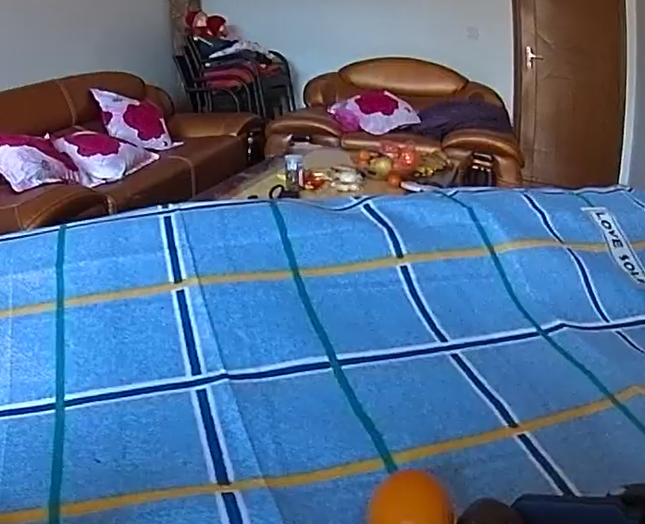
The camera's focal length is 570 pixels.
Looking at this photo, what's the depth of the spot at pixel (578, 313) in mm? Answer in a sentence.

The camera is 400 mm from the spot at pixel (578, 313).

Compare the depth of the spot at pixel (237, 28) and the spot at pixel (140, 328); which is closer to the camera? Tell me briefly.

Closer: the spot at pixel (140, 328)

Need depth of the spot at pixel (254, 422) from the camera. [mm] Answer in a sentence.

The spot at pixel (254, 422) sits about 273 mm away.

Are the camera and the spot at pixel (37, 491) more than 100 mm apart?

yes

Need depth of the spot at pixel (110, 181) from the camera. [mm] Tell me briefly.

Depth: 2296 mm.

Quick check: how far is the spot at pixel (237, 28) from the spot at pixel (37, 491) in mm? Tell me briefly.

Just about 4461 mm.

